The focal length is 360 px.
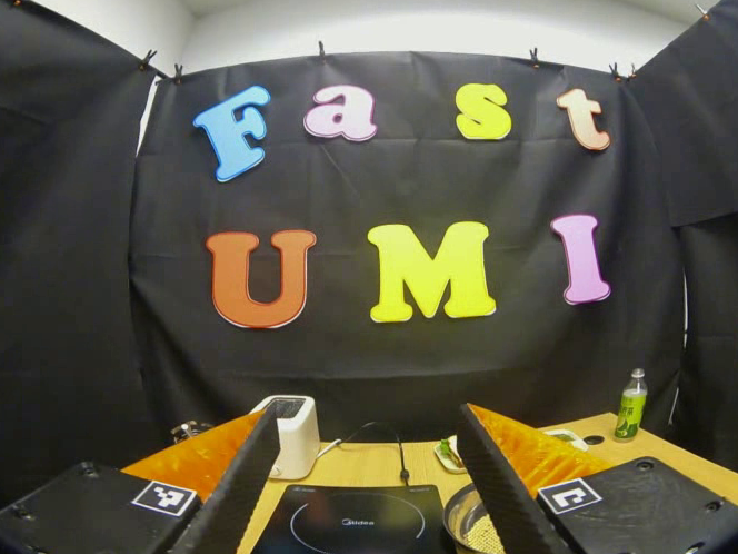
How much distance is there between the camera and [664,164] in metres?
0.87

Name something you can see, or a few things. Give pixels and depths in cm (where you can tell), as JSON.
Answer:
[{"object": "green bottle", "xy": [630, 403], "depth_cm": 55.1}, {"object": "white toaster", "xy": [295, 419], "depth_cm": 62.6}, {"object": "black cord", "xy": [406, 477]}, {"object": "pot", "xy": [469, 516]}, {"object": "black induction cooktop", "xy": [350, 547]}]

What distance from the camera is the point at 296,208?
961 mm

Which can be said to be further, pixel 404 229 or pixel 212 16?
pixel 212 16

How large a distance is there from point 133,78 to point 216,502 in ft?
4.62

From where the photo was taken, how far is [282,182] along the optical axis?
964 mm

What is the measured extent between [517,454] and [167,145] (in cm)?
124.6

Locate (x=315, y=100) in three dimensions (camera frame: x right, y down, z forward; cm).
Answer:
(-17.3, -62.9, 98.6)

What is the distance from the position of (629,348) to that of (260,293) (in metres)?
1.11

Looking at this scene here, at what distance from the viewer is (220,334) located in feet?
2.98

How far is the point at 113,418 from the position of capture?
713 millimetres

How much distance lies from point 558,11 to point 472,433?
86.64 inches

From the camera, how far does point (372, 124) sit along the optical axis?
0.99m

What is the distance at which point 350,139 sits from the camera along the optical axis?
0.98 metres

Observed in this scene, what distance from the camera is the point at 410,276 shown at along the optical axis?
956 millimetres

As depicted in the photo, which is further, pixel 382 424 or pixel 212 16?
pixel 212 16

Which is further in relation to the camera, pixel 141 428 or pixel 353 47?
pixel 353 47

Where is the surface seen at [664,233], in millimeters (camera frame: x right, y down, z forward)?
(973, -145, 864)
